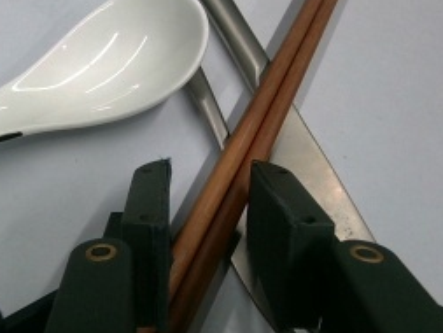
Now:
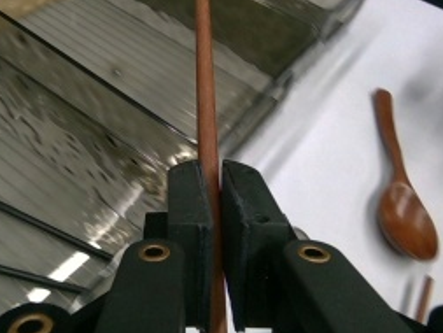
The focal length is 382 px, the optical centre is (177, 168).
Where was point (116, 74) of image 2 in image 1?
out of view
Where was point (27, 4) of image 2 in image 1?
out of view
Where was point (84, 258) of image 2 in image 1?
out of view
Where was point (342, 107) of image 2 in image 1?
out of view
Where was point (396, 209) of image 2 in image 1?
out of view
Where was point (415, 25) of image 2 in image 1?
out of view
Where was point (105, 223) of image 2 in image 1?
out of view
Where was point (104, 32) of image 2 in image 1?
out of view
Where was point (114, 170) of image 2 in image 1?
out of view
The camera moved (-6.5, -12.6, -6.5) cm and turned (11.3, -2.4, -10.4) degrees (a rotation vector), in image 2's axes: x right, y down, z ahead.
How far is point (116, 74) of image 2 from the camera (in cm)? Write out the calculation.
In image 1: out of view, so can't triangulate
Depth by eye: about 32.6 cm
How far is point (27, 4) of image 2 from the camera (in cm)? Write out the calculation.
In image 1: out of view, so can't triangulate
Depth by eye: about 35.4 cm
